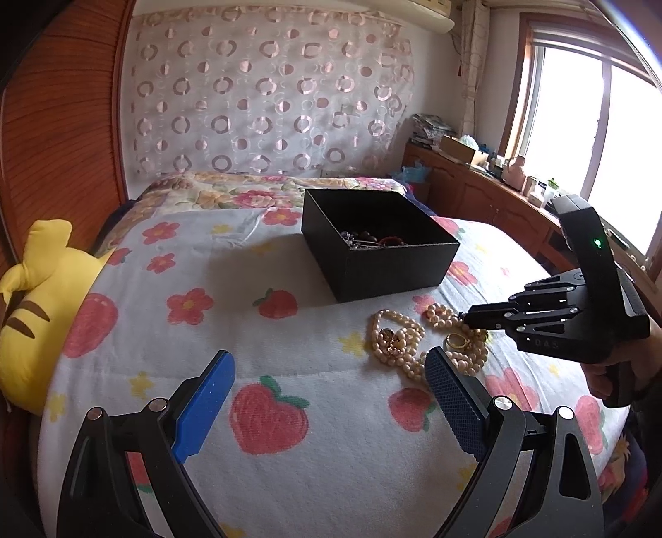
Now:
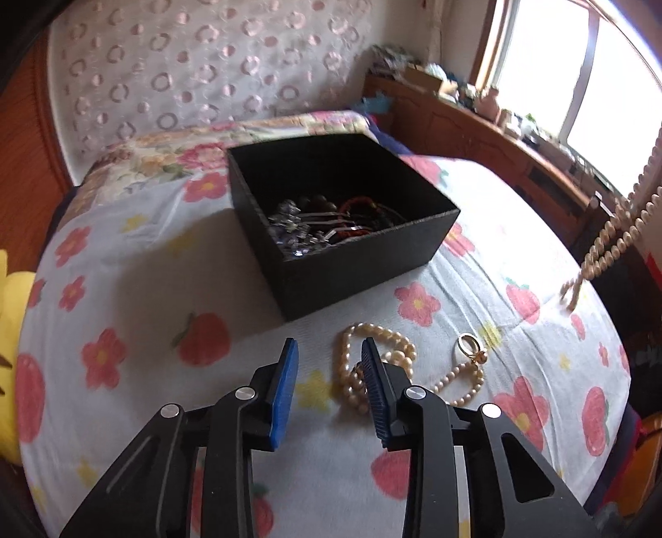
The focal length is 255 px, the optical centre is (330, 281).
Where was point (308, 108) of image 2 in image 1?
[353, 172]
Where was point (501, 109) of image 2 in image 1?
[526, 177]
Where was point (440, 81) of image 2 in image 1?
[472, 151]
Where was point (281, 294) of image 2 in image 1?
[339, 279]
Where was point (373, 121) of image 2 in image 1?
[410, 190]
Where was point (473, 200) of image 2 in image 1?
[483, 251]
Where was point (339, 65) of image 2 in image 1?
[383, 132]
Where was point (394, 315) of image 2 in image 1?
[410, 310]
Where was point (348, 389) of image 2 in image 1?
[376, 345]
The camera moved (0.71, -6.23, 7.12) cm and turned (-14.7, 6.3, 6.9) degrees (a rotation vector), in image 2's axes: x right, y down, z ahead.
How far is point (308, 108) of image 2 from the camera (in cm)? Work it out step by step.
Same point in image 1: (353, 172)
Lens distortion: too large to triangulate
Estimated depth ≈ 168.6 cm
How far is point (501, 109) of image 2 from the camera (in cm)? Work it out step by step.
Same point in image 1: (526, 177)
Lens distortion: too large to triangulate
Estimated depth ≈ 103.9 cm
